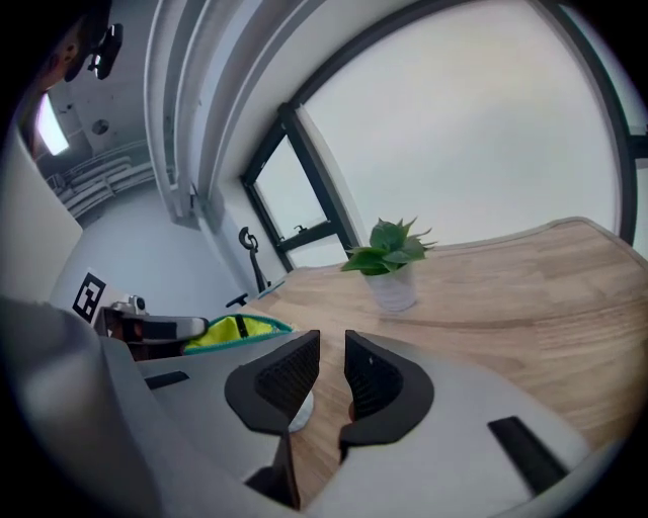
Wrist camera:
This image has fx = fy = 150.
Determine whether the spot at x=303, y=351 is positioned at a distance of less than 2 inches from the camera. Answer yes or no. no
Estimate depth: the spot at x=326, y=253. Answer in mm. It's 1225 millimeters away.
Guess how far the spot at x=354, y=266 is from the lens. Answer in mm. Depth: 243 millimeters.
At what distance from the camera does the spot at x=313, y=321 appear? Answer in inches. 14.9 inches, roughly.
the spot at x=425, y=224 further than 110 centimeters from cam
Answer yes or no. no
